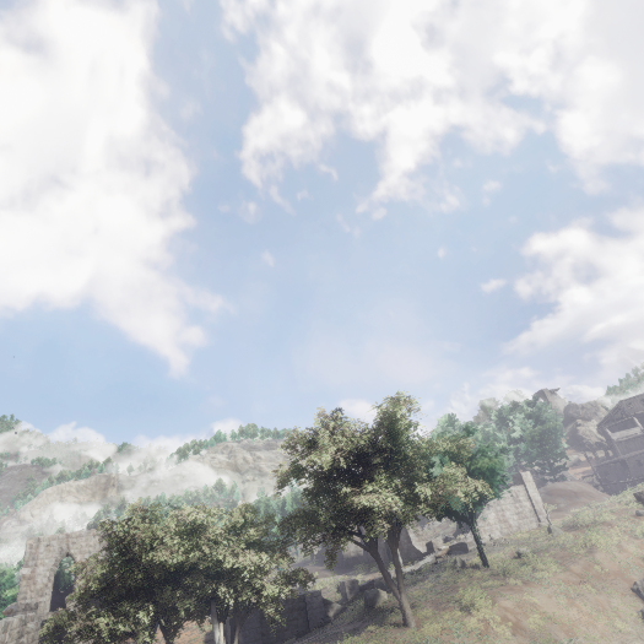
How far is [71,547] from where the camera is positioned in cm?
3059

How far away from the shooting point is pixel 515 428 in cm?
7565

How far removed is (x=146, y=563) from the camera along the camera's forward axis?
20.4m

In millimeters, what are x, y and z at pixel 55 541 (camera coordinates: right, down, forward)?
(-21710, 18142, 30464)

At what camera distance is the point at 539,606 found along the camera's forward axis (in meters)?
21.7

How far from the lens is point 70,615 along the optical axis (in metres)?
19.0

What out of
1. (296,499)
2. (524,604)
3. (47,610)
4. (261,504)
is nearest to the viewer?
(524,604)

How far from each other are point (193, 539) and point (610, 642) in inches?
838

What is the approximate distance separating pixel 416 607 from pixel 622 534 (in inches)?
637

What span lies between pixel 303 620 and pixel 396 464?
1456 cm

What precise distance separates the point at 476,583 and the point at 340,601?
14796 mm

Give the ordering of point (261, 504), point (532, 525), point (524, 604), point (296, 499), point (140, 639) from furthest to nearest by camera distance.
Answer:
point (296, 499)
point (261, 504)
point (532, 525)
point (524, 604)
point (140, 639)

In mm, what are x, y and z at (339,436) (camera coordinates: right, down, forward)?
(911, 7027, 23424)

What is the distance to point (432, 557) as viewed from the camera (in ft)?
121

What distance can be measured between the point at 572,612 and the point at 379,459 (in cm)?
1229

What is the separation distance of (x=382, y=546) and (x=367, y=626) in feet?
88.8

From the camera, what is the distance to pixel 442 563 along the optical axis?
113 ft

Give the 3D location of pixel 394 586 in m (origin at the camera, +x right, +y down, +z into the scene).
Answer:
(3.88, 14.81, 21.81)

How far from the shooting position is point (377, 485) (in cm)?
2216

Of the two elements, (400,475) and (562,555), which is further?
(562,555)

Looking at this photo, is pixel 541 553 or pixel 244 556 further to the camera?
pixel 541 553

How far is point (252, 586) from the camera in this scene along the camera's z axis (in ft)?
72.0
